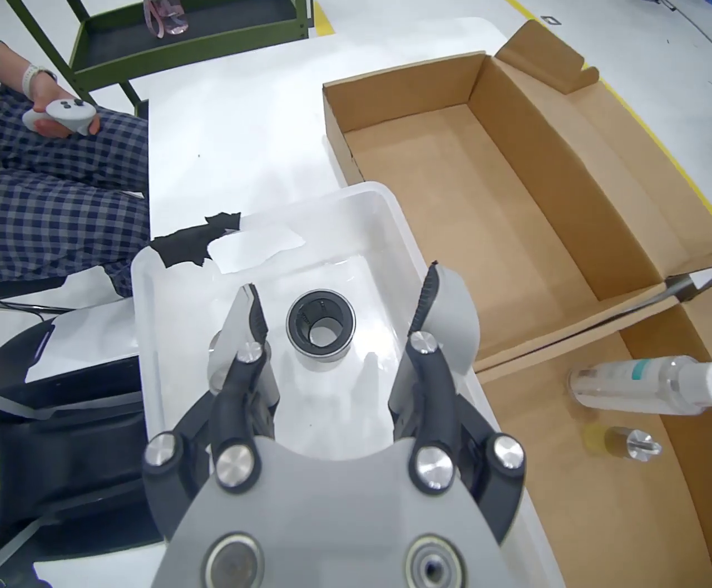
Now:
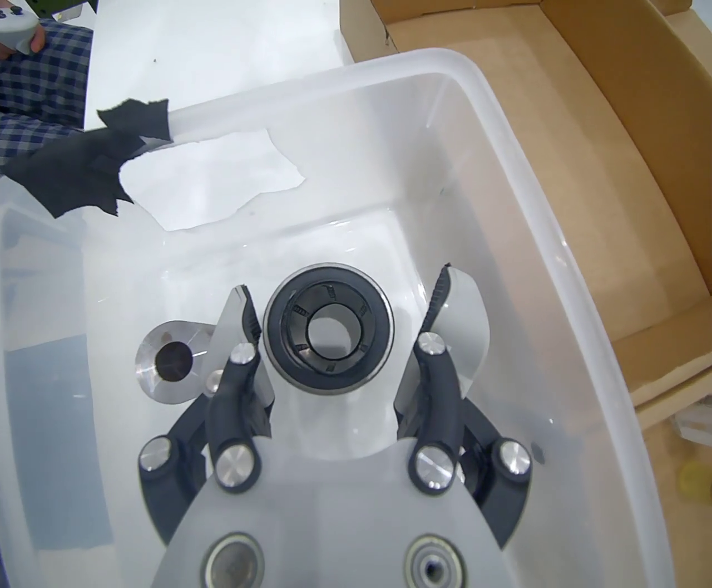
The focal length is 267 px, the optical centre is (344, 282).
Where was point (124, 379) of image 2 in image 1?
[185, 372]
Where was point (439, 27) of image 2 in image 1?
[393, 129]
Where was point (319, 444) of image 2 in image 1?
[317, 409]
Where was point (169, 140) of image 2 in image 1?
[238, 230]
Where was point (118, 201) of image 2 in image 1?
[204, 259]
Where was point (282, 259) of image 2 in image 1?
[291, 289]
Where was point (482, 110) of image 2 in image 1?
[392, 210]
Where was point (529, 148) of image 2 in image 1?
[453, 210]
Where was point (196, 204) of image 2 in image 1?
[243, 258]
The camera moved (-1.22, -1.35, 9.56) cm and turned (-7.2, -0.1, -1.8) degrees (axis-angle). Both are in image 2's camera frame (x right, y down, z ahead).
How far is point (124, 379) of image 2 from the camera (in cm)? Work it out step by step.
In image 1: (185, 372)
Lens distortion: small
Without the rotation = (185, 372) rotated by (7.2, 0.1, 1.8) degrees = (189, 331)
Parallax in x = 189 - 124 = 65 px
Pixels from centre = 189 - 344 = -155 px
Depth = (focal length × move right - pixels from centre × move ahead) / parallax = (267 × (-1.22) - (-155) × 9.56) / 65 = (-325.74 - (-1481.8)) / 65 = 1156.06 / 65 = 17.8 cm
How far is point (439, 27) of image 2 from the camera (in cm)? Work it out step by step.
In image 1: (393, 129)
Lens distortion: too large to triangulate
Depth by eye ≈ 21.9 cm
